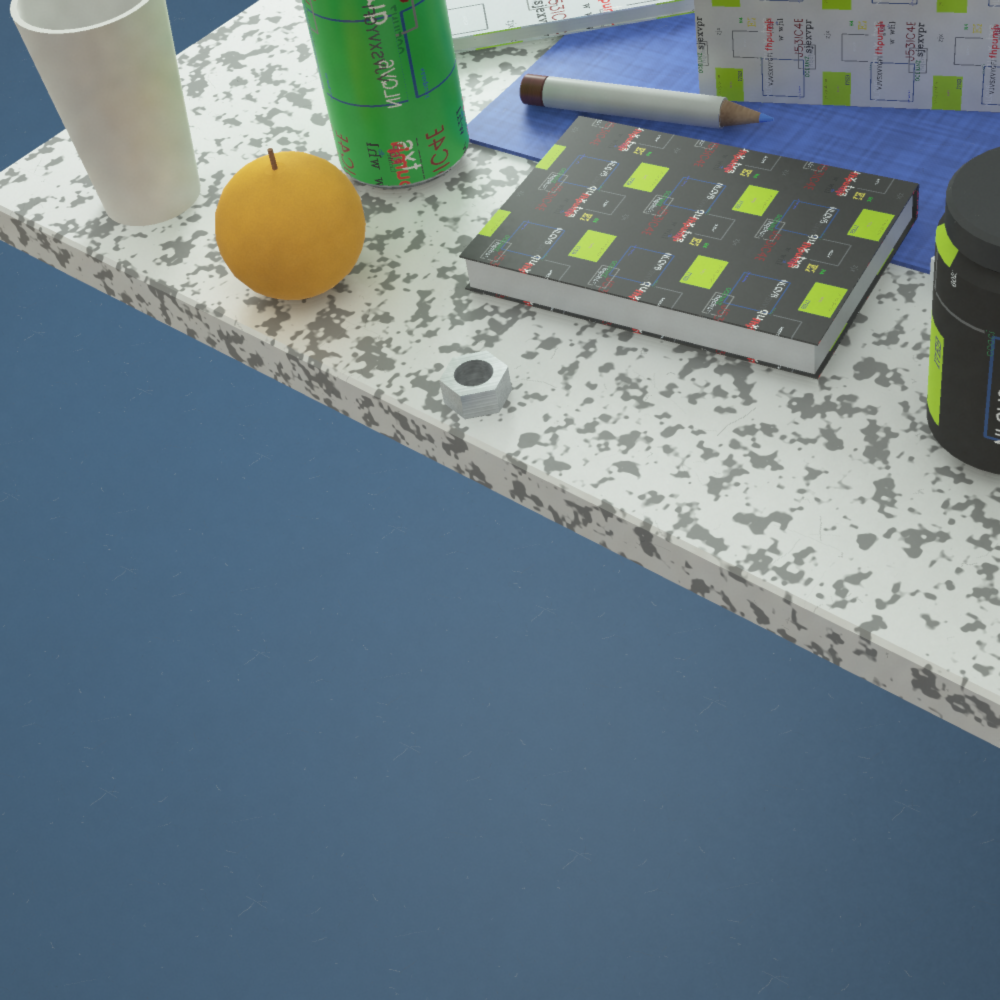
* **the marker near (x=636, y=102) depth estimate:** 86.8 cm
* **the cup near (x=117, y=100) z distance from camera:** 81.7 cm
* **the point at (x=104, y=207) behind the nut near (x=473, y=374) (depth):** 12.6 cm
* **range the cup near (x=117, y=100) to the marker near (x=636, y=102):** 25.0 cm
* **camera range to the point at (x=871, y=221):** 76.6 cm
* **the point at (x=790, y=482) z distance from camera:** 69.2 cm
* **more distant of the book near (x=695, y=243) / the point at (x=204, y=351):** The point at (x=204, y=351)
